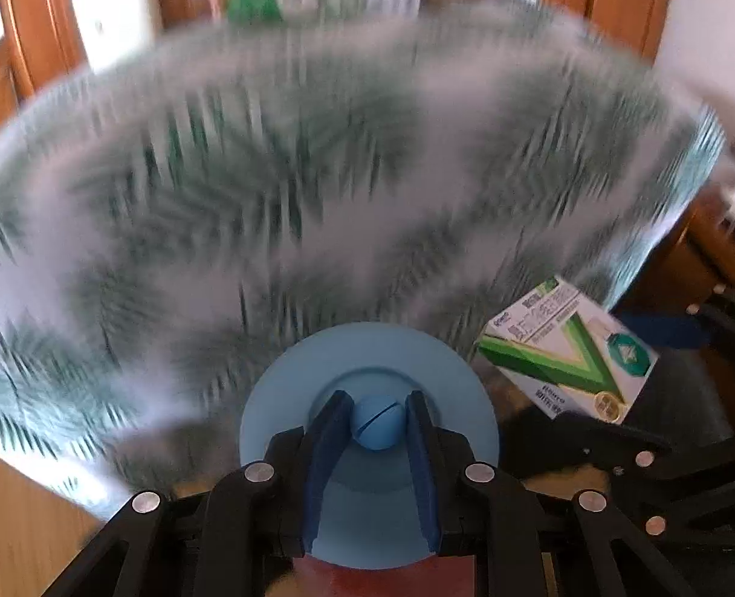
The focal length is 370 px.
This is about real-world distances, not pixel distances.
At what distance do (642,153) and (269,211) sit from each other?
11.18 inches

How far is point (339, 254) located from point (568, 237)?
0.200m

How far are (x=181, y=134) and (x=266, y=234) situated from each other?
7.1cm

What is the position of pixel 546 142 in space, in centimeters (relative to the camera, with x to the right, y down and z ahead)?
(10.8, -9.6, 19.4)

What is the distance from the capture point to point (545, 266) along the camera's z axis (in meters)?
0.308

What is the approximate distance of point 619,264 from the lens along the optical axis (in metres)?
0.366

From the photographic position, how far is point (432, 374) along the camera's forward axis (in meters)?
0.135

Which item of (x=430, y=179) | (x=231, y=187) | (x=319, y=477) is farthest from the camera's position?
(x=430, y=179)

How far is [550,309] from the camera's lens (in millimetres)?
164

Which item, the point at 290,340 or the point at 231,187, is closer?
the point at 231,187

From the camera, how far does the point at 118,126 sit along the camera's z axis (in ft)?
0.406

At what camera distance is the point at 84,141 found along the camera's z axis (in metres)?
0.121

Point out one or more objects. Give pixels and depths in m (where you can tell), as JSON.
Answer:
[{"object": "palm-leaf tablecloth", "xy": [249, 174], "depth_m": 0.157}, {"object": "white-and-green eye-drop box", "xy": [567, 359], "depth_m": 0.145}, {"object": "green can", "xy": [251, 3]}, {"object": "light-blue round lid", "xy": [370, 379], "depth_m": 0.133}]

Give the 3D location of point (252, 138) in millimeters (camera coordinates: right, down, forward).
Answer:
(-49, -70, 145)

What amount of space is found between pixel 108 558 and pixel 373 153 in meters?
0.182

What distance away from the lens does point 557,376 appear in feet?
0.460

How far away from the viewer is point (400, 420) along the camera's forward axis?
0.116 meters

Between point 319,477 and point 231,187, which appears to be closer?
point 319,477
